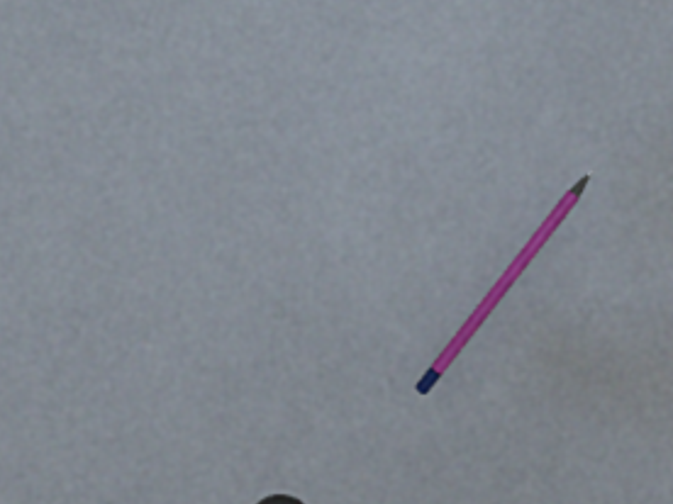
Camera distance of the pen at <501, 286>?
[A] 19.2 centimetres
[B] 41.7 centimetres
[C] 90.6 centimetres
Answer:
B
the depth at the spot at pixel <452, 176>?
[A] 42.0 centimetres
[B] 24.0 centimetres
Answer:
A
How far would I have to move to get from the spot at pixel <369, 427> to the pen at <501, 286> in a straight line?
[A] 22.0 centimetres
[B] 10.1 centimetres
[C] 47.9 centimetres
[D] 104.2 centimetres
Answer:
B
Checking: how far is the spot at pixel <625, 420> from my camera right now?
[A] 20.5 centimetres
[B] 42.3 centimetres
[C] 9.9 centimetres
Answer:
B
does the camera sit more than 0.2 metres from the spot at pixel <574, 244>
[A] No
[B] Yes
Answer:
B
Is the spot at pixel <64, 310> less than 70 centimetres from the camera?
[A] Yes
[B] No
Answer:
A
